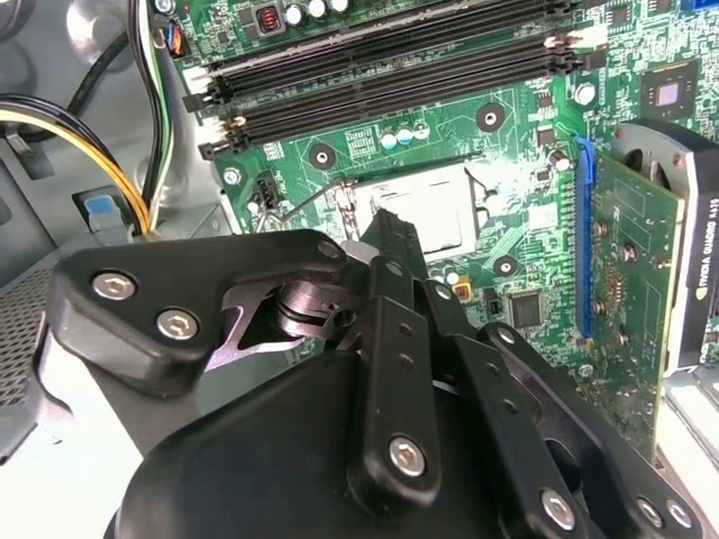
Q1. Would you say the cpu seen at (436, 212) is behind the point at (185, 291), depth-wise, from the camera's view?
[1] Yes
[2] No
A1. [1]

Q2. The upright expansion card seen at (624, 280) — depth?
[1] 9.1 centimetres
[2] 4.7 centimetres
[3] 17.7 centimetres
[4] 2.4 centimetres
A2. [3]

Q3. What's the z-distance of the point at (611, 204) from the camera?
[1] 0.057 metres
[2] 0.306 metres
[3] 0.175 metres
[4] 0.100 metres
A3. [3]

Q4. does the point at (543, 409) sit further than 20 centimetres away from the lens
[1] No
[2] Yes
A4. [1]

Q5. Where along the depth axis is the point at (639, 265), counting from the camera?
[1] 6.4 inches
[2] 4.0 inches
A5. [1]

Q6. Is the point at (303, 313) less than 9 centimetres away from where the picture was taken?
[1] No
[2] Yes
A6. [1]

